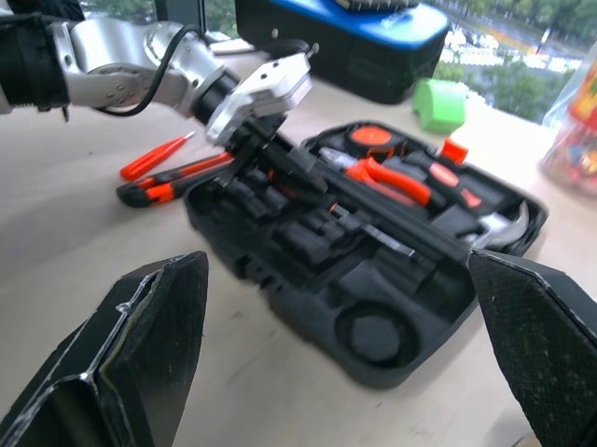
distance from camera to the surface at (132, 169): 0.382 m
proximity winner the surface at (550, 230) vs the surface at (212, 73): the surface at (212, 73)
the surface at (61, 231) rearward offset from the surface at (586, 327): 0.264 m
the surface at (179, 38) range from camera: 0.297 m
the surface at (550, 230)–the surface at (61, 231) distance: 0.469 m
